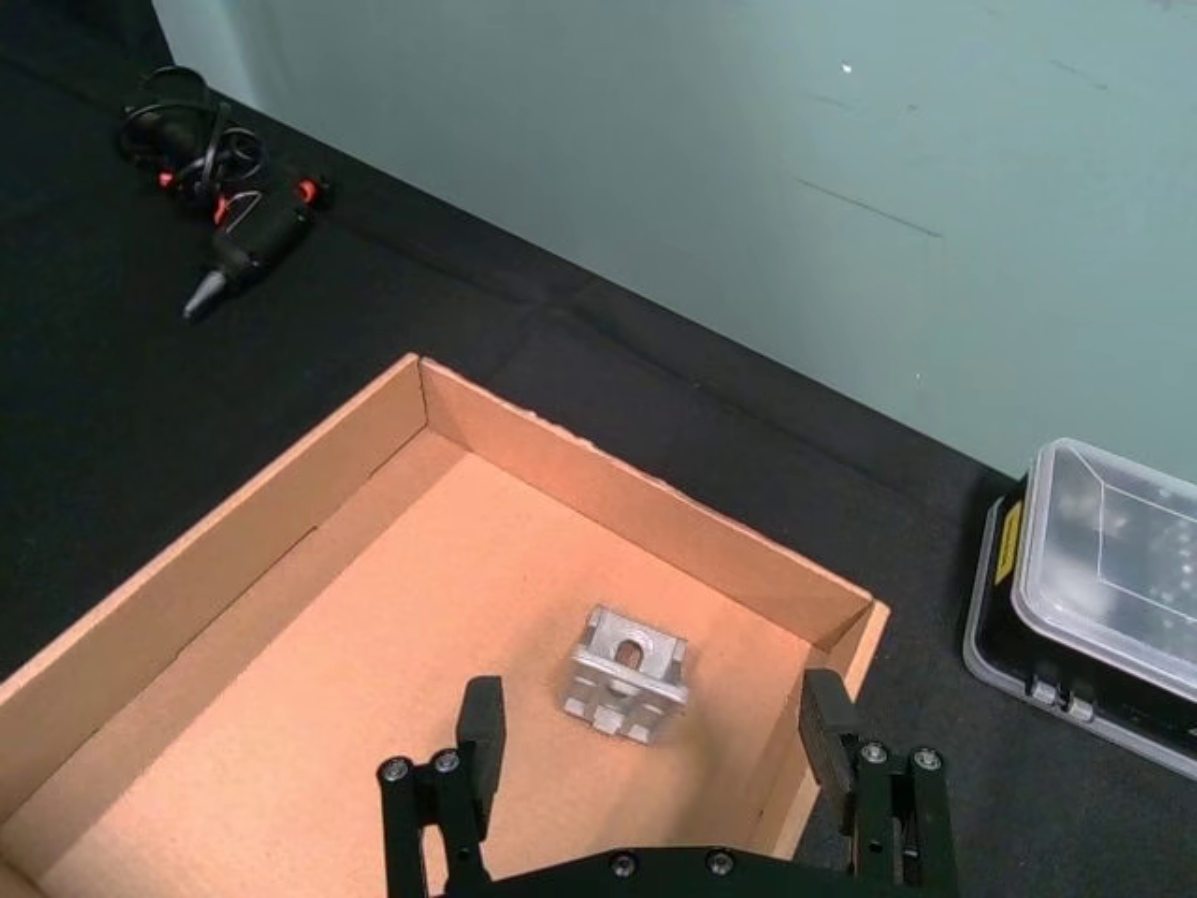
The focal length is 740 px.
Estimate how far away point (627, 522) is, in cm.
28.8
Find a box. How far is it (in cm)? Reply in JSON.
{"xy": [197, 739], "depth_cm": 22.9}
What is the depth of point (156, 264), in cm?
37.3
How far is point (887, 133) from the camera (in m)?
0.53
